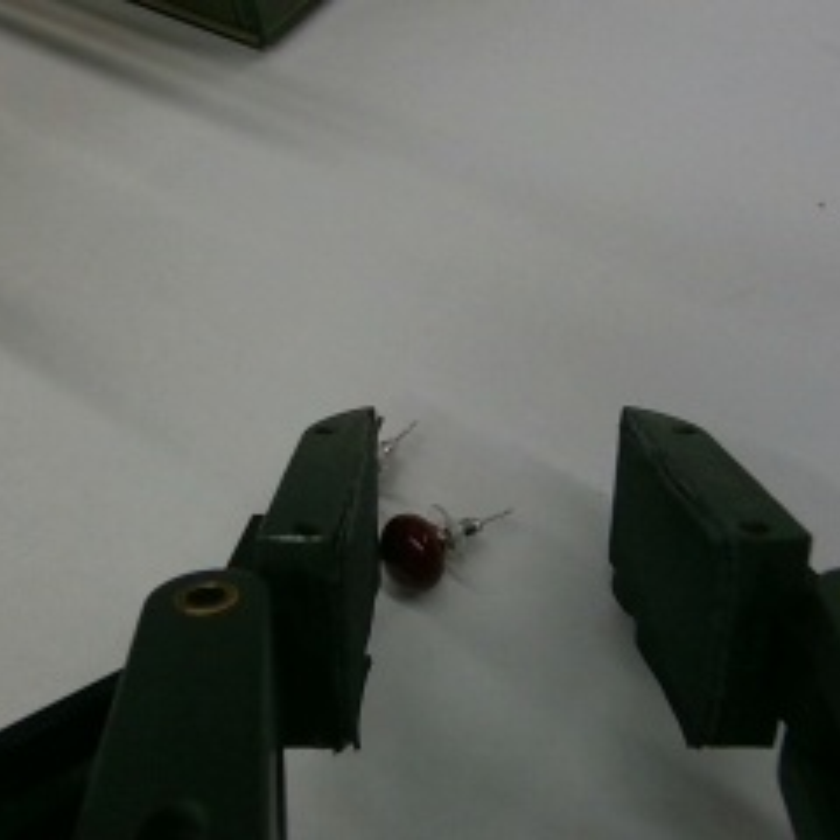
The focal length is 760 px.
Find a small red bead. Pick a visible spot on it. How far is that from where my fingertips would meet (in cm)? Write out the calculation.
Where the fingertips would meet: pixel (492, 463), depth ≈ 11.2 cm
Small red bead: pixel (411, 547), depth ≈ 11.1 cm
Ahead = object depth - fingertip depth = 11.1 - 11.2 = -0.1 cm
Right of the fingertips ≈ -1.2 cm
Down from the fingertips ≈ 1.2 cm
Straight-line distance = √(ahead² + right² + down²) = √((-0.1)² + (-1.2)² + 1.2²) = 1.7 cm
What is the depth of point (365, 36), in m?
0.19
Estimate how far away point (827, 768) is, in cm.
6.4
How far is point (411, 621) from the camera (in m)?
0.11
